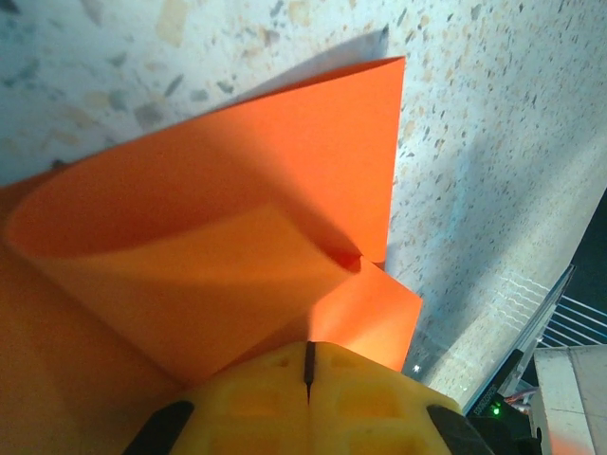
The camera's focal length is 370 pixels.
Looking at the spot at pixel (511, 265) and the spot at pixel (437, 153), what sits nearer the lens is the spot at pixel (437, 153).
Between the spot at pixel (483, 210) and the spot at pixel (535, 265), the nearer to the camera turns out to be the spot at pixel (483, 210).
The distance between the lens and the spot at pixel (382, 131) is 76 mm.
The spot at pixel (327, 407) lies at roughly 61 mm from the camera.
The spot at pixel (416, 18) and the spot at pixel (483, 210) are 100 mm apart.
